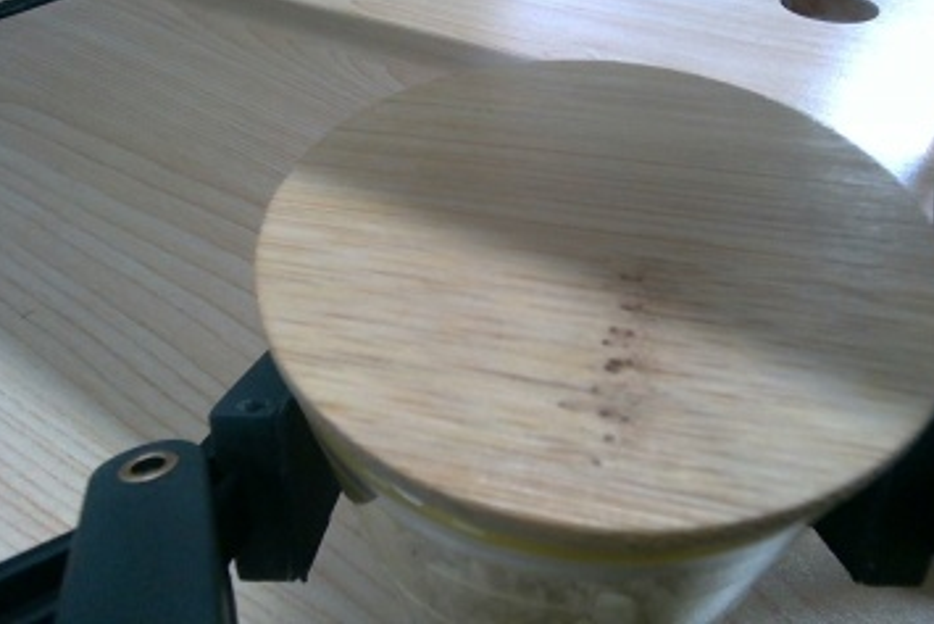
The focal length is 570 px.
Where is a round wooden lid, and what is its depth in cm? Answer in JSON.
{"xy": [606, 293], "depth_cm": 4.4}
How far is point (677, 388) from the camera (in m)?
0.04
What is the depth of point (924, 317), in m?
0.04
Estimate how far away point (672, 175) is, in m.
0.05
